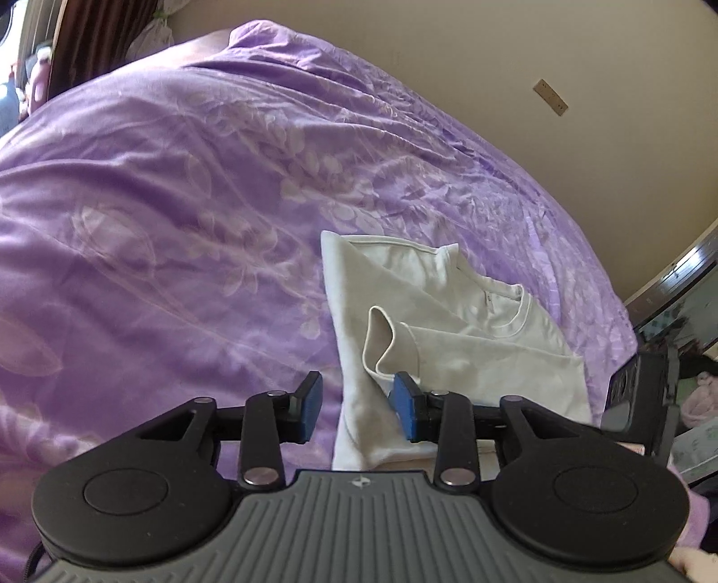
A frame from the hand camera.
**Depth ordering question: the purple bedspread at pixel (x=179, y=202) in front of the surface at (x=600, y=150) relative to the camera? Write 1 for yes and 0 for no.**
1

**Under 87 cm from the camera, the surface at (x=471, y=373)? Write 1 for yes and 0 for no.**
1

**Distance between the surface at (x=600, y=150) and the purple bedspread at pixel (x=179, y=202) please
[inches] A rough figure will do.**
around 93 in

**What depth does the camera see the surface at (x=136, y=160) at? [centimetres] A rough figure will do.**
around 22 cm

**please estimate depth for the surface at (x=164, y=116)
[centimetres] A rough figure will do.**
around 25 cm

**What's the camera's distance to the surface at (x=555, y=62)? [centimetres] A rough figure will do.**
around 128 cm

